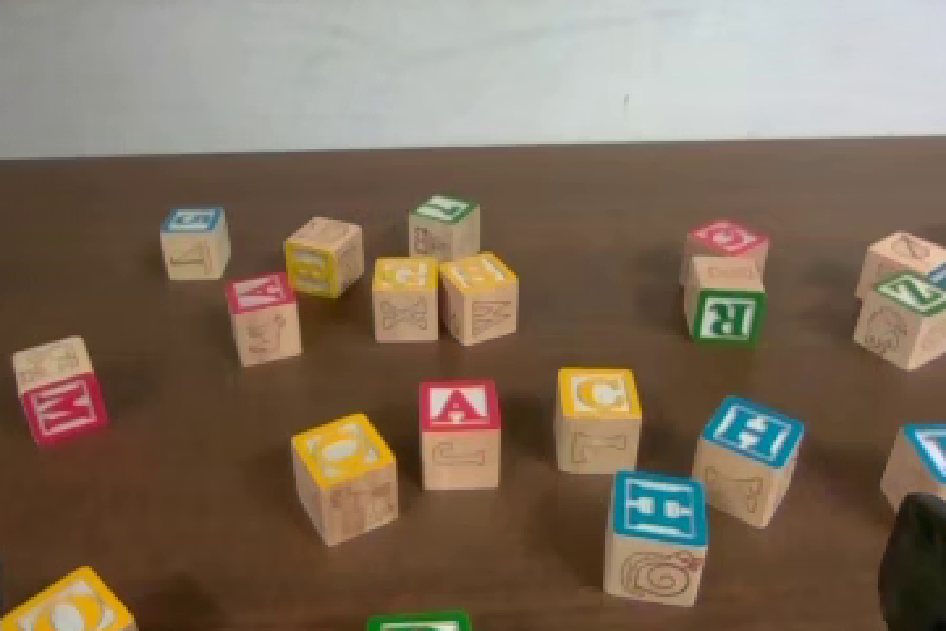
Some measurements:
(1) If the blue-faced cube located at (753, 435) and the yellow block located at (64, 624) were packed into a tray keeping their left-to-right order from the photo, which end would the blue-faced cube located at (753, 435) go in, right or left? Format: JSON
Solution: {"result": "right"}
(2) Once the picture is rotated 180 degrees, which would have the larger top-origin y pixel value, the yellow block located at (64, 624) or the blue-faced cube located at (753, 435)? Format: JSON
Solution: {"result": "the blue-faced cube"}
(3) If the blue-faced cube located at (753, 435) rolls and bumps the yellow block located at (64, 624), does the yellow block located at (64, 624) get pushed right or left as the camera sees it? Format: JSON
Solution: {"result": "left"}
(4) If you rotated this photo by 180 degrees, would the blue-faced cube located at (753, 435) be the higher of the two, compared with the yellow block located at (64, 624)? Format: JSON
Solution: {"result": "no"}
